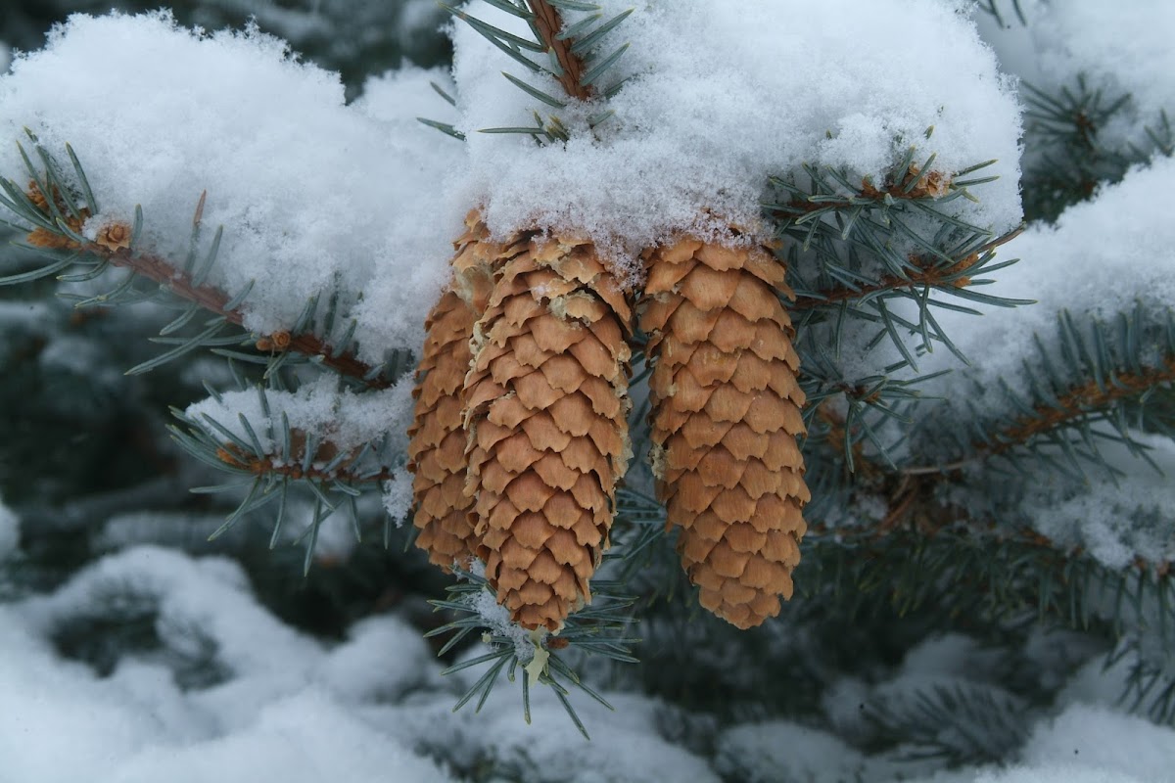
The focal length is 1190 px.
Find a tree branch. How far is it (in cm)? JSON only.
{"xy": [204, 299], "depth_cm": 28.1}
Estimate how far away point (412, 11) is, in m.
0.385
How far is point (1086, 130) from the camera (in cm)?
35.0
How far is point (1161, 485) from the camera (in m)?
0.323
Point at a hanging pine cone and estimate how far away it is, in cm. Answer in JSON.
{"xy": [546, 426], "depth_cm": 23.5}
